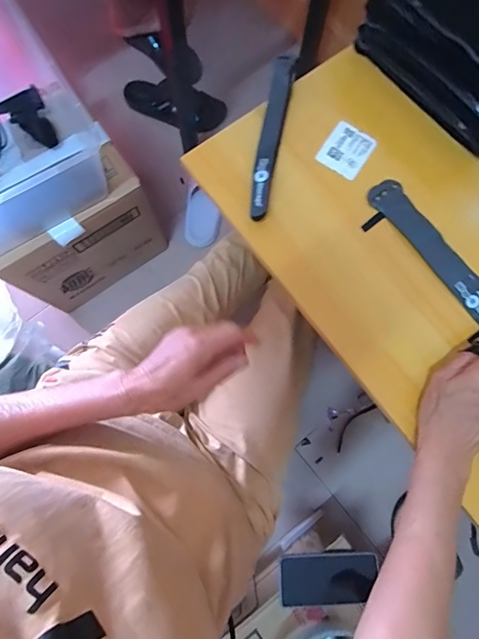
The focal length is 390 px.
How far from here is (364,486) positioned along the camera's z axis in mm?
836

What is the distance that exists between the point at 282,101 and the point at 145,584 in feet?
1.492

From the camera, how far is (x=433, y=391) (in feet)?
1.177

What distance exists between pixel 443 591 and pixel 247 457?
0.734 ft

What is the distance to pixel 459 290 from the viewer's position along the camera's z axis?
40.2 cm

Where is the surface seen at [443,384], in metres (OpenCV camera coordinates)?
(0.186, 0.060, 0.352)

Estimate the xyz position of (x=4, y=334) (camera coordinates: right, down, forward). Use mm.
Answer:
(-402, 26, 672)

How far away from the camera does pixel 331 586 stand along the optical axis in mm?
621

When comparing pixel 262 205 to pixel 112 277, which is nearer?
pixel 262 205

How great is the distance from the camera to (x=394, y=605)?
0.296 metres

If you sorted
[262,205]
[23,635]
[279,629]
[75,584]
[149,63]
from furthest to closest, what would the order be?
1. [149,63]
2. [279,629]
3. [262,205]
4. [75,584]
5. [23,635]

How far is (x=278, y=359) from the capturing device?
521mm

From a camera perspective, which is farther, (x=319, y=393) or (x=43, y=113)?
(x=319, y=393)

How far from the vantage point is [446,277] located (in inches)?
16.02

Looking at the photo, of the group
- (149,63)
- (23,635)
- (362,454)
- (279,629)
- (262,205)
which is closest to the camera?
(23,635)

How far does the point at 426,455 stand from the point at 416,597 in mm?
107

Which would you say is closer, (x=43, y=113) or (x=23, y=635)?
(x=23, y=635)

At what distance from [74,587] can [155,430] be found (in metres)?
0.203

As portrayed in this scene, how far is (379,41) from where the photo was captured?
0.425m

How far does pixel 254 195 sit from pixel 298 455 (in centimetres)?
64.1

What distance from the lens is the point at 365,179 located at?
425 mm

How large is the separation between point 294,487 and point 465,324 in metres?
0.588

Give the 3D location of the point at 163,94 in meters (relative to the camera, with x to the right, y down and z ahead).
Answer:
(-0.196, -0.580, 1.010)
